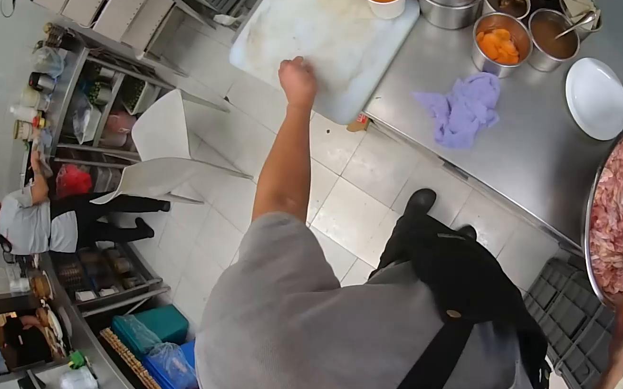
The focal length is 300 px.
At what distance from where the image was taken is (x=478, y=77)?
480mm

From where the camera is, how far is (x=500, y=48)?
1.514ft

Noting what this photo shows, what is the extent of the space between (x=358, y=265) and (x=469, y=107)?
42.69 inches

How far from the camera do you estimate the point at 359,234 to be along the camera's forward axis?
1431 mm

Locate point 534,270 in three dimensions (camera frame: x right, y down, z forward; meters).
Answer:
(1.072, 0.418, 1.111)

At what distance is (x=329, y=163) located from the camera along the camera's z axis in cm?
150.5

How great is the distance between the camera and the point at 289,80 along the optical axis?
530 millimetres

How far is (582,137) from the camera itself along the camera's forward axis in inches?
16.24

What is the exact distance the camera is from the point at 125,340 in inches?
54.83

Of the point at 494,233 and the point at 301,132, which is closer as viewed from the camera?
the point at 301,132

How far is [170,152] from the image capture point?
1.25 metres

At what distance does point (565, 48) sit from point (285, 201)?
1.977 feet

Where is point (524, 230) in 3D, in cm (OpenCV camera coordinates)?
(96.6, 20.0, 109.7)

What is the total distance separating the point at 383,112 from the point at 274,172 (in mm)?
302

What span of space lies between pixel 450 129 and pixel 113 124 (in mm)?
2037

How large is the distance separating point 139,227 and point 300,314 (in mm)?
2196

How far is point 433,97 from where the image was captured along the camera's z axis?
54.0 centimetres

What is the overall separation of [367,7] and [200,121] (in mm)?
1455

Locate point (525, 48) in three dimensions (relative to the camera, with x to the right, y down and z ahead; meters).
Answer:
(0.417, -0.280, 0.412)
